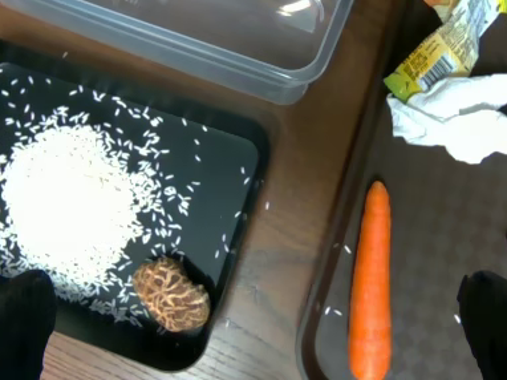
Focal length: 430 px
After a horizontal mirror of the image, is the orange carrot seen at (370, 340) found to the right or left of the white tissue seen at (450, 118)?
Right.

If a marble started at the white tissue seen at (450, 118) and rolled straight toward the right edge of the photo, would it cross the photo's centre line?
No.

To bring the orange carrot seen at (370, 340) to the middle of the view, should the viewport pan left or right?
Right.

